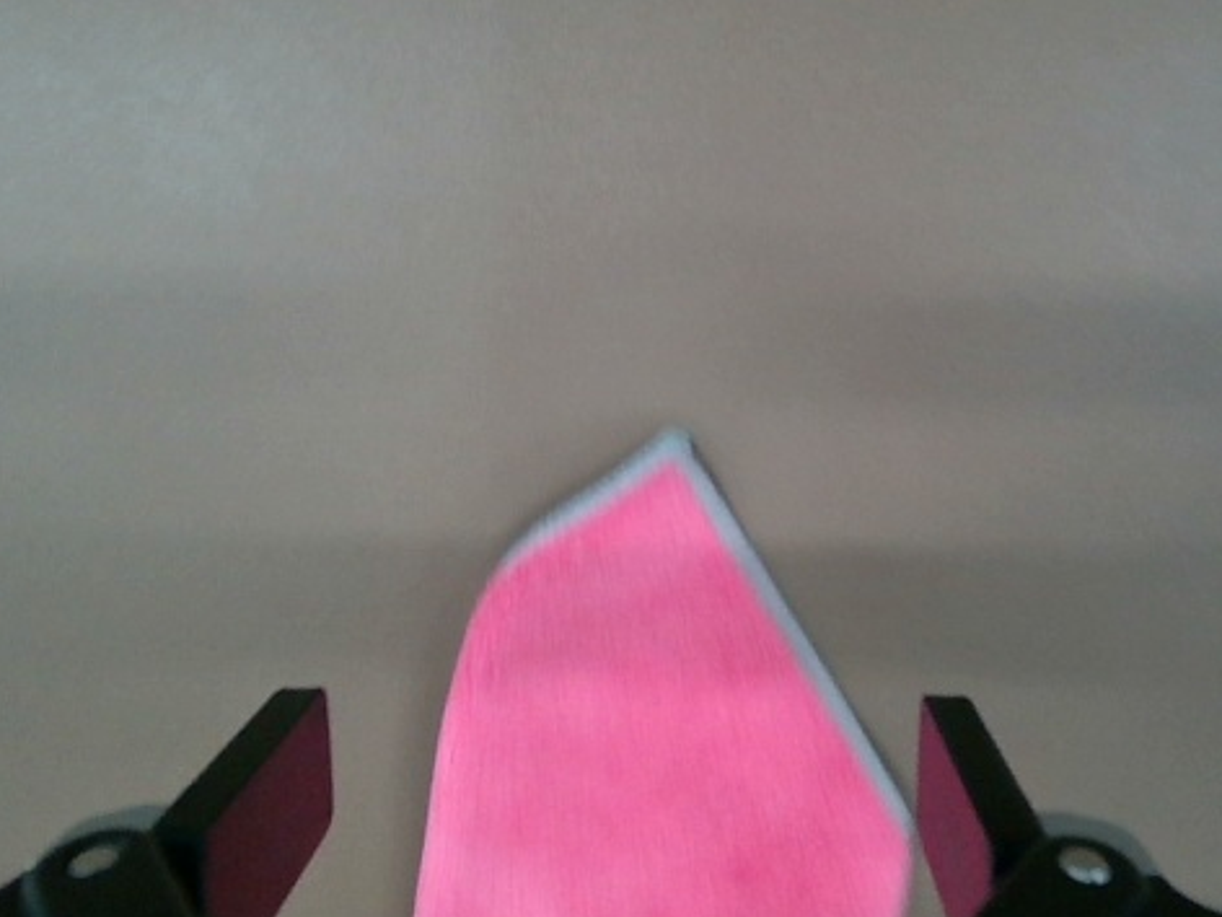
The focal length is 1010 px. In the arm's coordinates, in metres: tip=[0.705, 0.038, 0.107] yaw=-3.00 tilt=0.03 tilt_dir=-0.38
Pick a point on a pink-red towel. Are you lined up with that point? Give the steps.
Pink-red towel: pixel (661, 791)
Where the gripper would land: (667, 532)
Offset right in the picture: about -0.003 m
Offset up in the picture: about -0.076 m
Picture right, in the arm's axes = (cos(yaw), sin(yaw)) = (cos(-3.00), sin(-3.00)) = (-0.990, -0.141)
Picture up, in the arm's axes = (-sin(yaw), cos(yaw)) = (0.141, -0.990)
Move = offset right * picture right + offset up * picture up = -0.003 * (-0.990, -0.141) + (-0.076) * (0.141, -0.990) = (-0.008, 0.076) m
Goal = tip + move = (0.705, 0.038) + (-0.008, 0.076) = (0.697, 0.114) m
Distance to move = sqrt((-0.008)^2 + 0.076^2) = 0.076 m
Lined up (within 0.02 m)? 0.076 >= 0.02, so no
